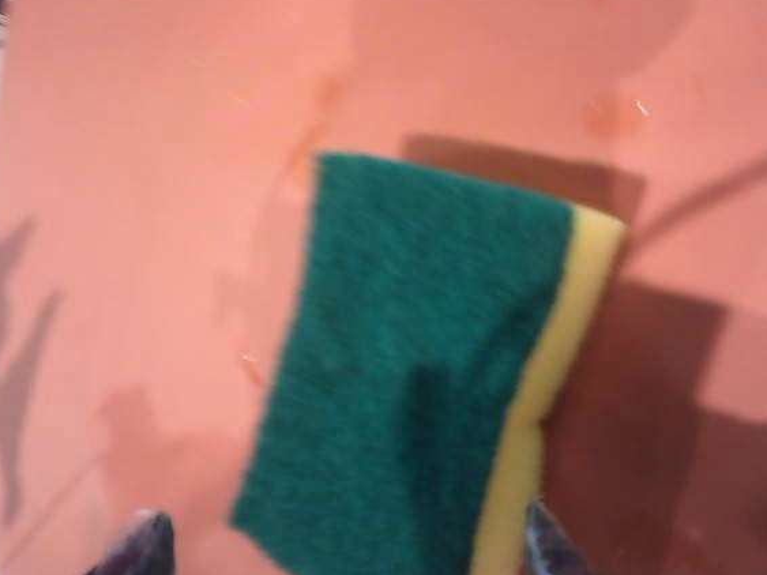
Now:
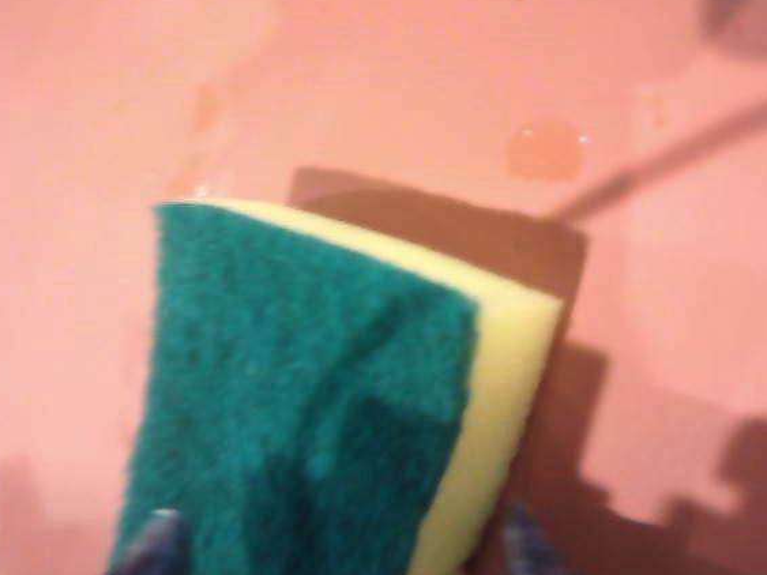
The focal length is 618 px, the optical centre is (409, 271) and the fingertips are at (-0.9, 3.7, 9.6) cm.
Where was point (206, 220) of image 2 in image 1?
[358, 162]
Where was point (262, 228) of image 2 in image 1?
[406, 167]
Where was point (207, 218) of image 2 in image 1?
[359, 161]
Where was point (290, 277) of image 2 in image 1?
[428, 196]
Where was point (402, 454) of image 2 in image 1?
[514, 312]
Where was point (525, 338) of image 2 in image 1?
[601, 241]
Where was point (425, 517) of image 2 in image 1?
[525, 362]
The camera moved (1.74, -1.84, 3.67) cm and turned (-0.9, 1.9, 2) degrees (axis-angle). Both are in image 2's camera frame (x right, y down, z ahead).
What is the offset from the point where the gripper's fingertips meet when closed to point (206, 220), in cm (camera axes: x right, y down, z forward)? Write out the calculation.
Match in image 1: (358, 162)
Lens distortion: small
Corrected for the turn = (358, 162) rotated by (0.9, -1.9, -2) degrees = (333, 154)
Shift in x = 333 - 206 = 127 px
Pixels from centre = 333 - 409 = -76 px
Depth = (focal length · move right - pixels from centre · move ahead) / shift = (618 · 1.74 - (-76) · 3.67) / 127 = (1075.32 - (-278.92)) / 127 = 1354.24 / 127 = 10.7 cm
Right of the camera = (x - centre x) · depth / focal length = (206 - 409) · 10.7 / 618 = -3.5 cm
Down from the camera = (y - centre y) · depth / focal length = (220 - 271) · 10.7 / 618 = -0.9 cm
From the fingertips = (right, down, depth) - fingertips = (-3.5, -0.9, 10.7) - (-0.9, 3.7, 9.6) = (-2.6, -4.6, 1.1) cm
If I closed now, would that point be between the fingertips? no
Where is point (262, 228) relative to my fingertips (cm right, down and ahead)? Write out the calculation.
Match in image 1: (406, 167)
Lens distortion: small
Corrected for the turn = (406, 167) rotated by (0.9, -1.9, -2) degrees = (382, 157)
Shift in x = 382 - 262 = 120 px
Pixels from centre = 382 - 409 = -27 px
Depth = (focal length · move right - pixels from centre · move ahead) / shift = (618 · 1.74 - (-27) · 3.67) / 120 = (1075.32 - (-99.09)) / 120 = 1174.41 / 120 = 9.8 cm
Right of the camera = (x - centre x) · depth / focal length = (262 - 409) · 9.8 / 618 = -2.3 cm
Down from the camera = (y - centre y) · depth / focal length = (228 - 271) · 9.8 / 618 = -0.7 cm
From the fingertips = (right, down, depth) - fingertips = (-2.3, -0.7, 9.8) - (-0.9, 3.7, 9.6) = (-1.4, -4.4, 0.2) cm
If I closed now, would that point be between the fingertips? no
